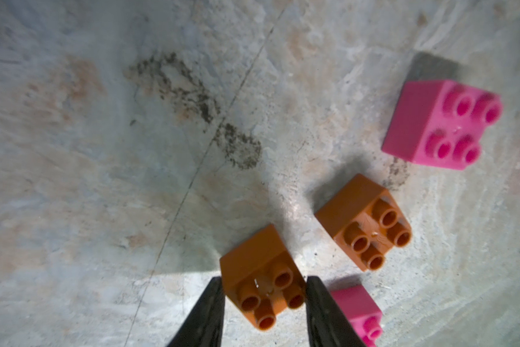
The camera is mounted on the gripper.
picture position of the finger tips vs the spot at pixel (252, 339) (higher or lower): higher
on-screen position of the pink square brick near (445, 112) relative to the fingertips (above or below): above
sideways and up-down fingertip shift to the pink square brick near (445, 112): 2.9 in to the right, 2.9 in up
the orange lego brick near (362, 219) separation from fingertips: 2.1 in
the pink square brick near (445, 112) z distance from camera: 3.1 in
